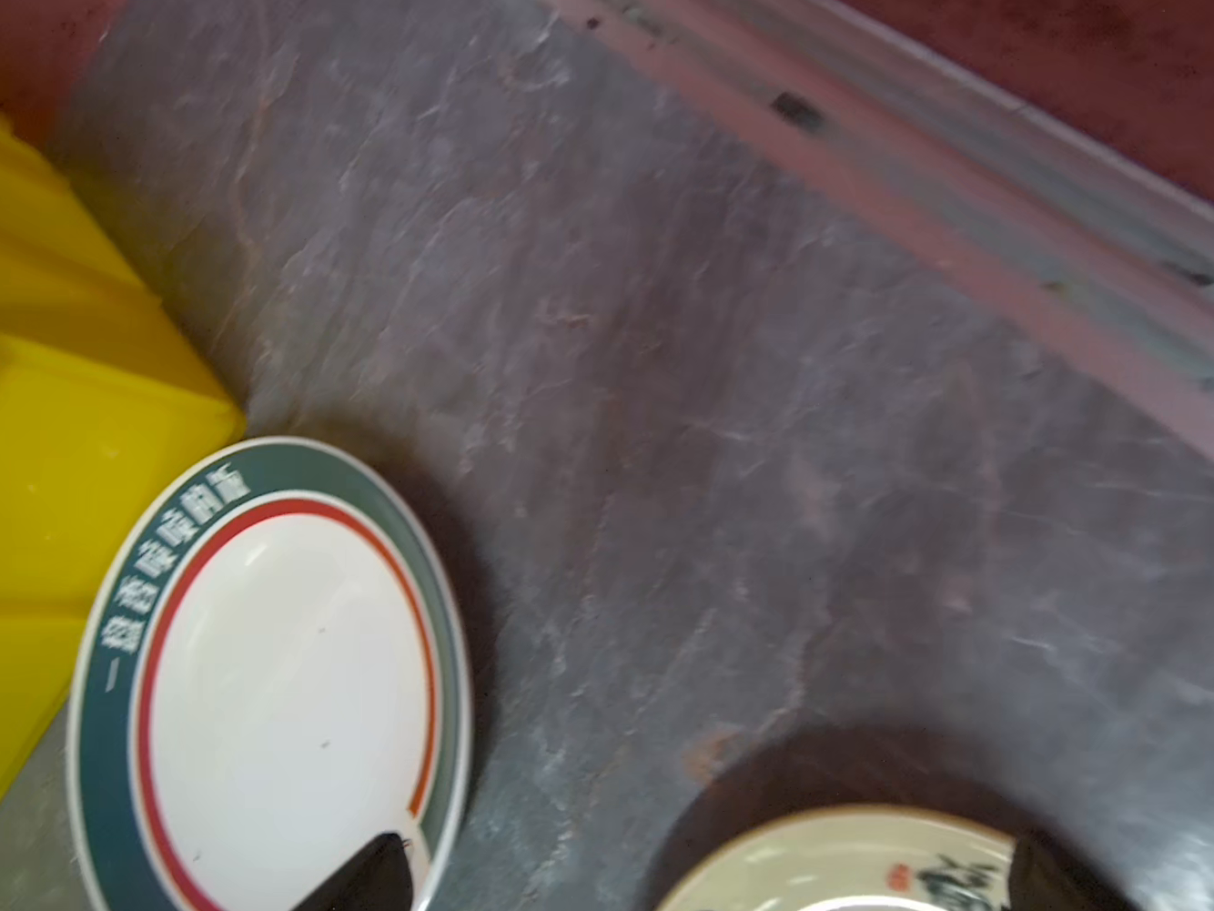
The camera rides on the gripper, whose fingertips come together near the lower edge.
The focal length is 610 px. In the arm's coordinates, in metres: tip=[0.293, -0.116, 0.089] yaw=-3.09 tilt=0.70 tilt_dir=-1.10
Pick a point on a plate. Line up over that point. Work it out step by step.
Plate: at (269, 715)
Where the gripper would land: (794, 773)
Offset right in the picture ≈ -0.186 m
Offset up in the picture ≈ 0.008 m
Picture right, in the arm's axes = (cos(yaw), sin(yaw)) = (cos(-3.09), sin(-3.09)) = (-0.999, -0.052)
Picture up, in the arm's axes = (-sin(yaw), cos(yaw)) = (0.052, -0.999)
Move = offset right × picture right + offset up × picture up = -0.186 × (-0.999, -0.052) + 0.008 × (0.052, -0.999) = (0.186, 0.002) m
Goal = tip + move = (0.293, -0.116) + (0.186, 0.002) = (0.479, -0.114) m
Distance to move = √(0.186² + 0.002²) = 0.186 m
Already lined up (within 0.02 m)? 0.186 ≥ 0.02, so no
